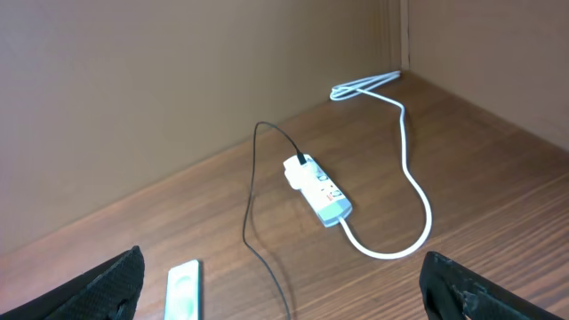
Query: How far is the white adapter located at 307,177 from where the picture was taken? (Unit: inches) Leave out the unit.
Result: 23.8
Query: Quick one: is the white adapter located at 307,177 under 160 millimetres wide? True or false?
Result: true
